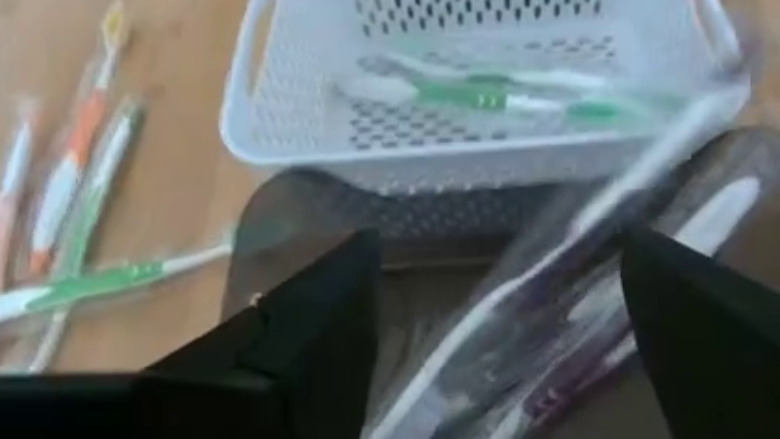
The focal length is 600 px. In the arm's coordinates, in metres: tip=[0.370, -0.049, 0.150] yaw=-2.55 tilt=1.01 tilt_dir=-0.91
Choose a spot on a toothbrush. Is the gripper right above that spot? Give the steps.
Toothbrush: pixel (62, 184)
Where the gripper would land: (514, 407)
Gap right in the picture ≈ -0.239 m
Gap up in the picture ≈ 0.129 m
Picture right, in the arm's axes = (cos(yaw), sin(yaw)) = (cos(-2.55), sin(-2.55)) = (-0.830, -0.558)
Picture up, in the arm's axes = (-sin(yaw), cos(yaw)) = (0.558, -0.830)
Move = gap right * picture right + gap up * picture up = -0.239 * (-0.830, -0.558) + 0.129 * (0.558, -0.830) = (0.270, 0.026) m
New position = tip + move = (0.370, -0.049) + (0.270, 0.026) = (0.640, -0.023) m
Distance to move = sqrt(0.270^2 + 0.026^2) = 0.271 m
Lined up (within 0.02 m)? 0.271 >= 0.02, so no
